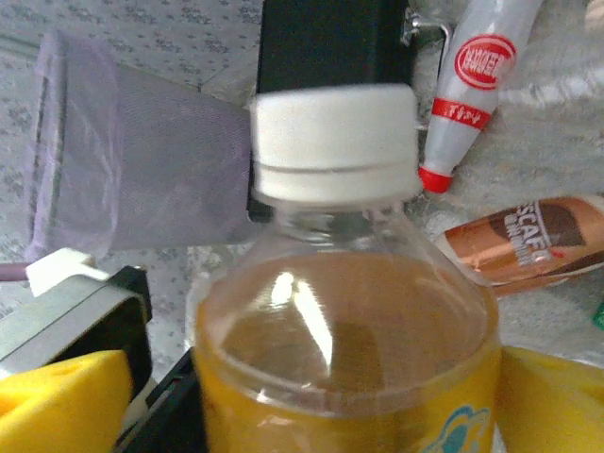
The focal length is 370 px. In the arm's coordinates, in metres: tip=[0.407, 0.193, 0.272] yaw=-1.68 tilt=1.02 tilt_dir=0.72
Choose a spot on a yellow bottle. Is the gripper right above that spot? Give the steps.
Yellow bottle: pixel (349, 330)
Spot straight below the gripper: (589, 313)
Error right in the picture ≈ 0.022 m, after correcting for the viewing angle (in raw pixels, the point is left of the landing spot)
Error up in the picture ≈ 0.011 m, after correcting for the viewing angle (in raw pixels, the point is below the landing spot)
Picture right, in the arm's axes = (cos(yaw), sin(yaw)) = (cos(-1.68), sin(-1.68)) = (-0.109, -0.994)
Picture up, in the arm's axes = (-sin(yaw), cos(yaw)) = (0.994, -0.109)
Move = error right × picture right + error up × picture up = 0.022 × (-0.109, -0.994) + 0.011 × (0.994, -0.109) = (0.009, -0.023) m
New position = tip + move = (0.407, 0.193) + (0.009, -0.023) = (0.416, 0.170) m
Length of the move = √(0.009² + (-0.023)²) = 0.025 m
Lined up (within 0.02 m)? 0.025 ≥ 0.02, so no
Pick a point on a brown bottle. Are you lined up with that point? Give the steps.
Brown bottle: pixel (528, 245)
Spot straight below the gripper: (589, 313)
Error right in the picture ≈ -0.012 m
Error up in the picture ≈ 0.045 m
Picture right, in the arm's axes = (cos(yaw), sin(yaw)) = (cos(-1.68), sin(-1.68)) = (-0.109, -0.994)
Picture up, in the arm's axes = (-sin(yaw), cos(yaw)) = (0.994, -0.109)
Move = error right × picture right + error up × picture up = -0.012 × (-0.109, -0.994) + 0.045 × (0.994, -0.109) = (0.046, 0.007) m
New position = tip + move = (0.407, 0.193) + (0.046, 0.007) = (0.453, 0.200) m
Length of the move = √(0.046² + 0.007²) = 0.047 m
Lined up (within 0.02 m)? 0.047 ≥ 0.02, so no
